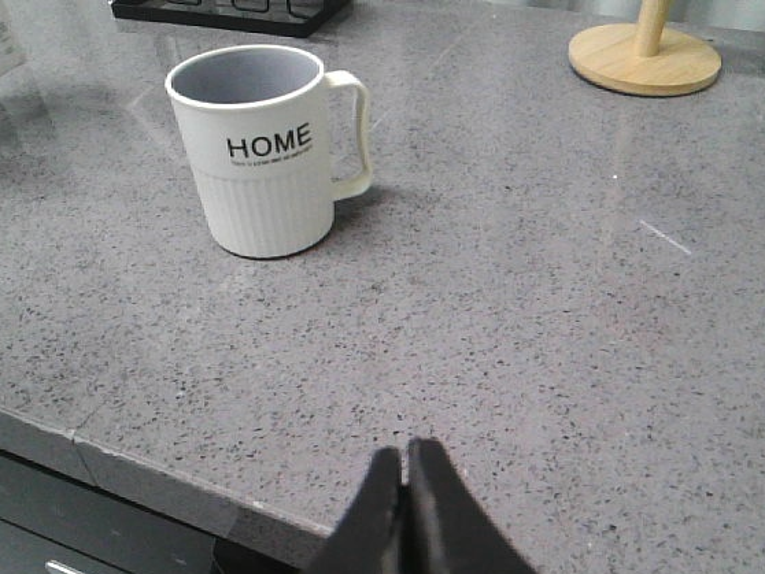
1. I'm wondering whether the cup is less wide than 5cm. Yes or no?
no
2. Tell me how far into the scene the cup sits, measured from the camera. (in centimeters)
39.3cm
